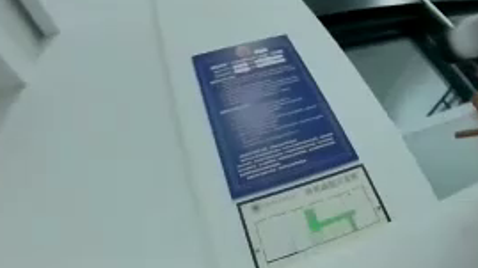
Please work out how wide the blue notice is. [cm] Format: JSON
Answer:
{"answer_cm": 28.7}
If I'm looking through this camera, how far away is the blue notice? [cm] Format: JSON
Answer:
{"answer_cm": 63.3}
